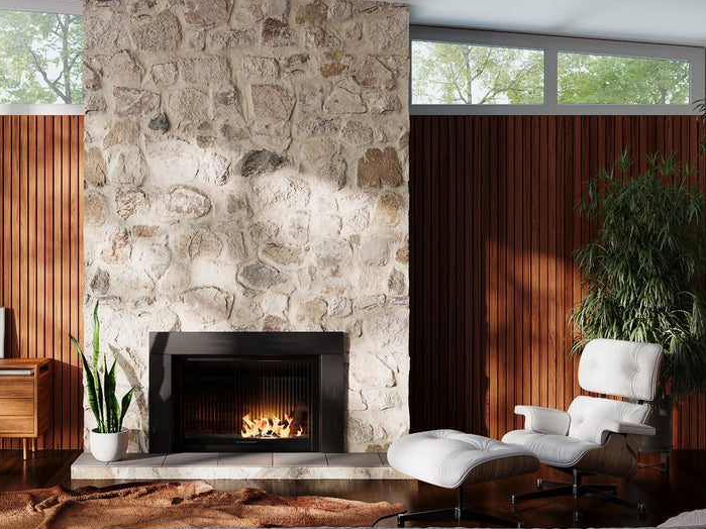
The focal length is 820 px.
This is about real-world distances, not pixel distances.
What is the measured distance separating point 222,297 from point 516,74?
258 cm

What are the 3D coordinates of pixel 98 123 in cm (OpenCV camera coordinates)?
(-159, -88, 503)

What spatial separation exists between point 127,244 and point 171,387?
0.94 m

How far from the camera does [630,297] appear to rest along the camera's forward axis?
527cm

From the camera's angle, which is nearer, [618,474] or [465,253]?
[618,474]

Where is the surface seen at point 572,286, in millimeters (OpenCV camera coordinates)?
(1504, 151, 5845)

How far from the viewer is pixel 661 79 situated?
5970mm

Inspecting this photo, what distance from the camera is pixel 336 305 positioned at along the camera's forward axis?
5.21 m

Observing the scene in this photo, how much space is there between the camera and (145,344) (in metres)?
5.11

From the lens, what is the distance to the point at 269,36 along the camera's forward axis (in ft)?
16.8

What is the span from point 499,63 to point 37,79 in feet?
10.4

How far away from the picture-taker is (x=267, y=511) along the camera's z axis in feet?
13.6

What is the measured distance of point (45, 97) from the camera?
5.44 m

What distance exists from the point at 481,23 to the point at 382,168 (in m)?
1.25

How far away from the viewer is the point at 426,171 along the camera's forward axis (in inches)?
226

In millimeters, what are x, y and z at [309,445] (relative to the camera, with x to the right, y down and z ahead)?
(-278, 1156, 5230)

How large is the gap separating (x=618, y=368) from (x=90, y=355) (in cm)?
322

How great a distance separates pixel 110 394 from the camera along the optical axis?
4870 millimetres

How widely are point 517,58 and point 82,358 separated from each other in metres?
3.57

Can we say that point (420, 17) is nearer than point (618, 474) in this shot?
No
